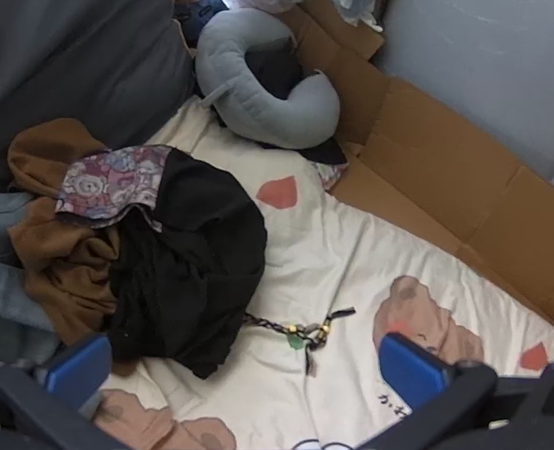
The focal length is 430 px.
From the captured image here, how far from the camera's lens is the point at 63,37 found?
0.432 meters

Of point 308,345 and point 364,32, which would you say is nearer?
point 308,345

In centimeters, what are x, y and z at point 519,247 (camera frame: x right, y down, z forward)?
(47.5, 4.2, 72.5)

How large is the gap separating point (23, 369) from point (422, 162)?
0.810m

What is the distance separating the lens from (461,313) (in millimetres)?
661

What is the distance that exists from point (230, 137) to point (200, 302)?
0.332 metres

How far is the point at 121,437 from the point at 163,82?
0.504 m

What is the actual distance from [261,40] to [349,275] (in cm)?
43.0

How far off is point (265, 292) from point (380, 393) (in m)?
0.220

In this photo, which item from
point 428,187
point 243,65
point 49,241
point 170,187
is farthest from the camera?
point 428,187

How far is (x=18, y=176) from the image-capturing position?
1.415 feet

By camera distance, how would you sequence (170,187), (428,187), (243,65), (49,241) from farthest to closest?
1. (428,187)
2. (243,65)
3. (170,187)
4. (49,241)

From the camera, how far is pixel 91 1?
1.445ft

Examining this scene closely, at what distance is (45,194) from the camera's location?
1.442ft

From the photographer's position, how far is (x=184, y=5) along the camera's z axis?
2.142ft

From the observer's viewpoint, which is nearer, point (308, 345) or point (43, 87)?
point (43, 87)

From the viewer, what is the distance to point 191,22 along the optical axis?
665 millimetres

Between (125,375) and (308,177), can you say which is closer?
(125,375)

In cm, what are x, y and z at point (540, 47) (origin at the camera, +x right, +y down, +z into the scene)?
(45.0, -29.8, 56.2)

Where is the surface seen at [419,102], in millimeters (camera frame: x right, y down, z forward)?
(270, -229, 737)

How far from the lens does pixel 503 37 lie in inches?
23.44

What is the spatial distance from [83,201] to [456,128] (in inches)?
25.06

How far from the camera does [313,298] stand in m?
0.610
